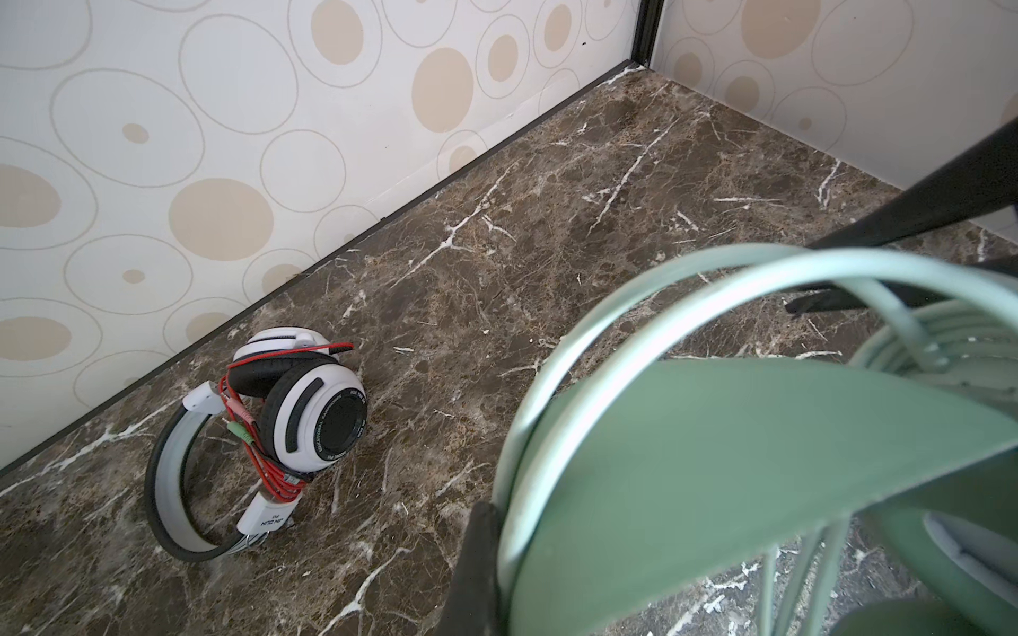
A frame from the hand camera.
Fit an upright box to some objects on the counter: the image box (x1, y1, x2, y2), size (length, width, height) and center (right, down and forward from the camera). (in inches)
- white headphones: [145, 327, 367, 561]; [9.2, 6.3, 3.9]; [-10.0, 4.6, 13.7] in

